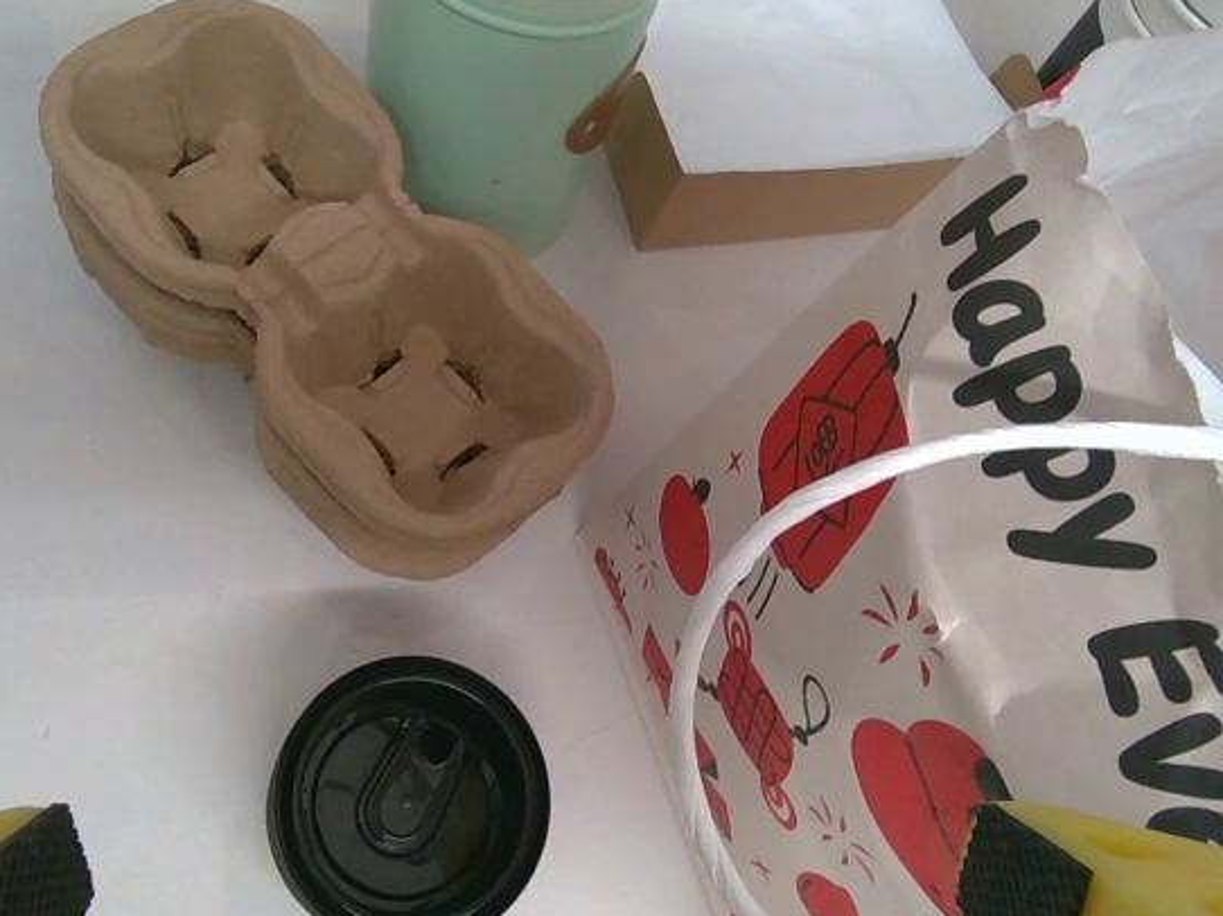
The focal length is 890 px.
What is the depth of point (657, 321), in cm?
42.2
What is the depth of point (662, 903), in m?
0.34
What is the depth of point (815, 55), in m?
0.43
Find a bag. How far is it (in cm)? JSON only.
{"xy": [944, 639], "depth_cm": 14.9}
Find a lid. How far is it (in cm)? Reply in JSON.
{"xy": [407, 815], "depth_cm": 29.6}
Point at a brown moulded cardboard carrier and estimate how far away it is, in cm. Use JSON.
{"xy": [434, 391], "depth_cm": 33.1}
